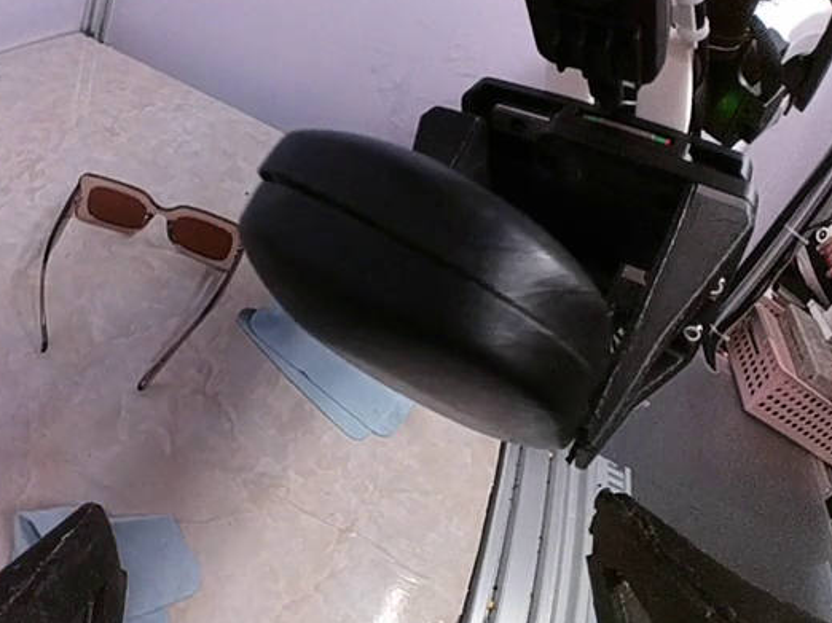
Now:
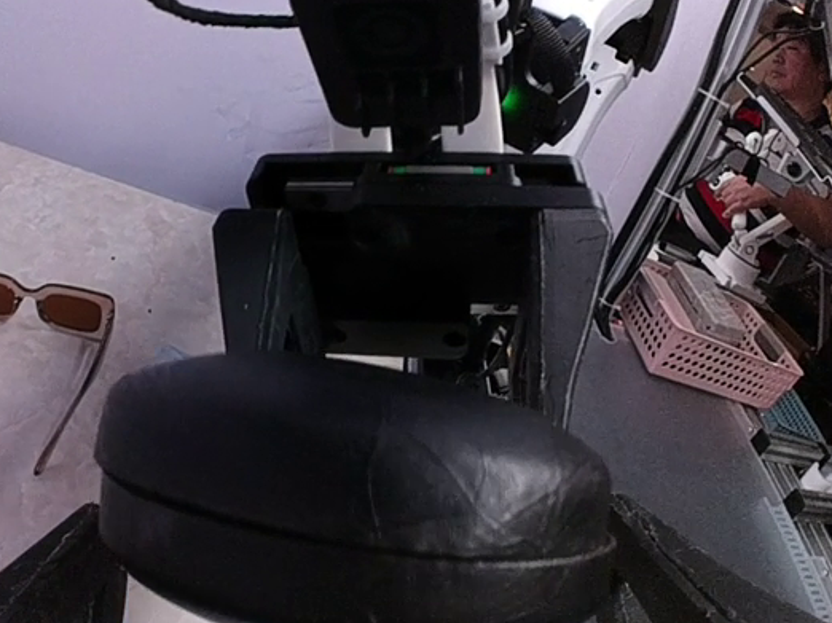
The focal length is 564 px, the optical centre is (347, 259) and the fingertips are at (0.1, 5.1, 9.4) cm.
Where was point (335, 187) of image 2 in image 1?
[534, 118]
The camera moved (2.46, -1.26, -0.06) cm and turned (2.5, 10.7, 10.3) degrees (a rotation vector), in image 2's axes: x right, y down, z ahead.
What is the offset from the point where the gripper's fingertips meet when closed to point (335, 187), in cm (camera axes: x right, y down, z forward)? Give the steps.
Same point in image 1: (534, 118)
Lens distortion: too large to triangulate
Depth by eye ~ 15.8 cm
Right of the camera = (x - centre x) * depth / focal length = (335 - 347) * 15.8 / 564 = -0.3 cm
Down from the camera = (y - centre y) * depth / focal length = (187 - 259) * 15.8 / 564 = -2.0 cm
From the fingertips = (right, down, depth) - fingertips = (-0.3, -2.0, 15.8) - (0.1, 5.1, 9.4) = (-0.4, -7.1, 6.4) cm
Would the fingertips close on that exact spot? no
